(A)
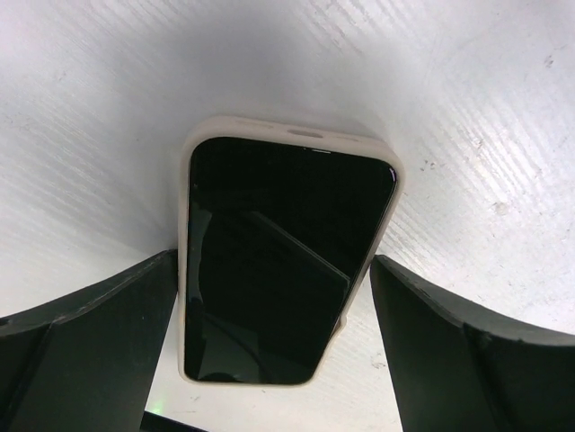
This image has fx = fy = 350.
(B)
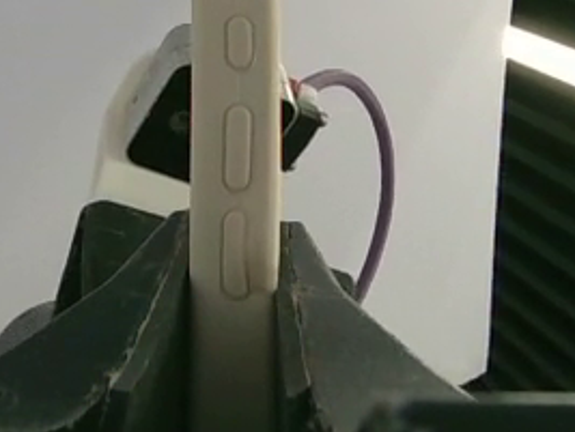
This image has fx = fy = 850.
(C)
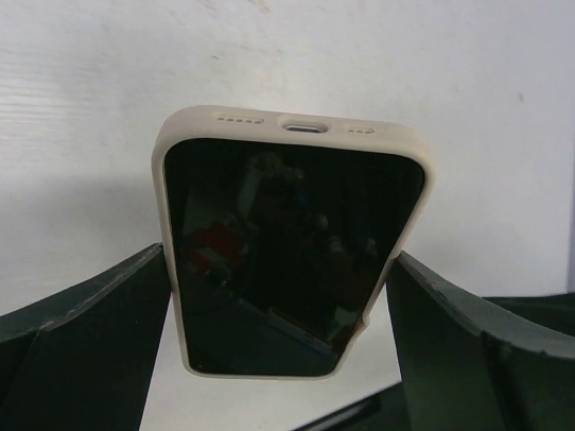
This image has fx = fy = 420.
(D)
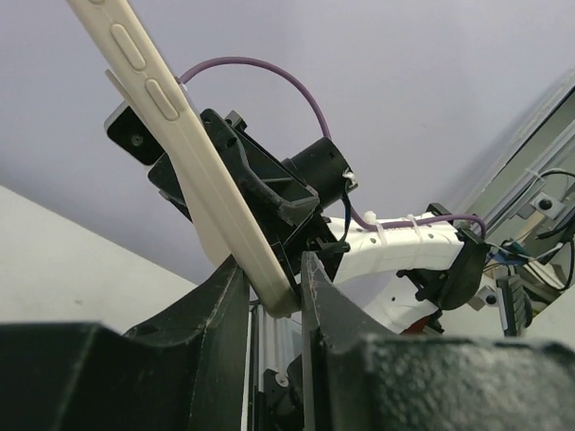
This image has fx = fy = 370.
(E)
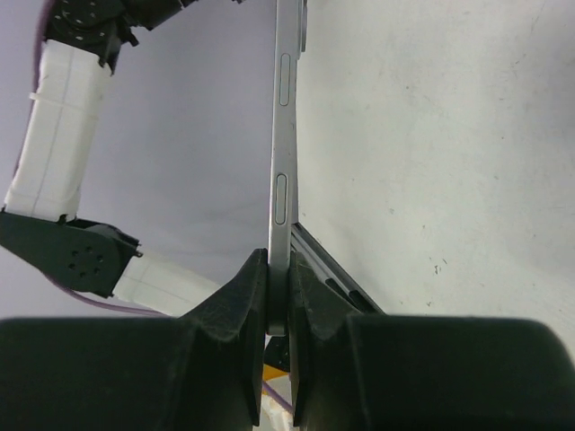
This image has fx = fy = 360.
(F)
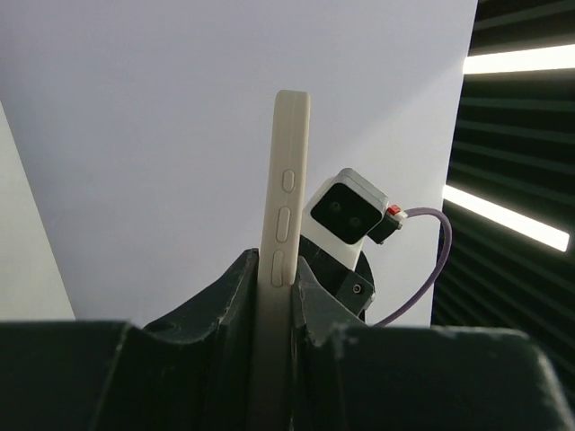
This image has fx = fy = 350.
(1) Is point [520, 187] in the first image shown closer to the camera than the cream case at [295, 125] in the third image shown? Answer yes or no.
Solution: no
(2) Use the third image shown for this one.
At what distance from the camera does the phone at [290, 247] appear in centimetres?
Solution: 13.7
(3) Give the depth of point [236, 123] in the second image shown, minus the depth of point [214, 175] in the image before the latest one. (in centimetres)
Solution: -53.4
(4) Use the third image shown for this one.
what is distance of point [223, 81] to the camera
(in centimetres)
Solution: 29.5
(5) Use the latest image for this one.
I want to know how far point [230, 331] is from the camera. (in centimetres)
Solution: 7.4
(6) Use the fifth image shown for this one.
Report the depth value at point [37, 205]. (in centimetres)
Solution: 35.8
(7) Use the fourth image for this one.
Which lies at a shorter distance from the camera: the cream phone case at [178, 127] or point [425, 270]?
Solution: cream phone case at [178, 127]
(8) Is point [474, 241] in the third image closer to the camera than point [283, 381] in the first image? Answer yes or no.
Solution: no
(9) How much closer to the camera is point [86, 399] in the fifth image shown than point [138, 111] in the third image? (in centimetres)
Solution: 23.6
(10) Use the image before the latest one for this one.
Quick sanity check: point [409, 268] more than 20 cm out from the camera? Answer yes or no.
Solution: yes
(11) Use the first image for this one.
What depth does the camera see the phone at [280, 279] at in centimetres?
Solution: 14.4
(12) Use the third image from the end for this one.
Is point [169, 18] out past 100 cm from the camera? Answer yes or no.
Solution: no
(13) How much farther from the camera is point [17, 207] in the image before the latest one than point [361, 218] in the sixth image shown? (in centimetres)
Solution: 10.4
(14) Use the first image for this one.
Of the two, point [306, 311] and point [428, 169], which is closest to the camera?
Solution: point [428, 169]
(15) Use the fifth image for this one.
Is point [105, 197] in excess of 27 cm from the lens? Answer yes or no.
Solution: yes
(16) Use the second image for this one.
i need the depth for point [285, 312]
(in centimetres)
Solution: 10.0
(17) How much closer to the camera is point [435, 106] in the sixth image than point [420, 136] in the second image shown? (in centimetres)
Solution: 12.7
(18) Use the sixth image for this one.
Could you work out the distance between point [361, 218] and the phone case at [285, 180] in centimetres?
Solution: 14.4
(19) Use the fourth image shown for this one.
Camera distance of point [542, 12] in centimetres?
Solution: 75.5
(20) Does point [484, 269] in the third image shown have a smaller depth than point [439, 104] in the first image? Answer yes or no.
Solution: no
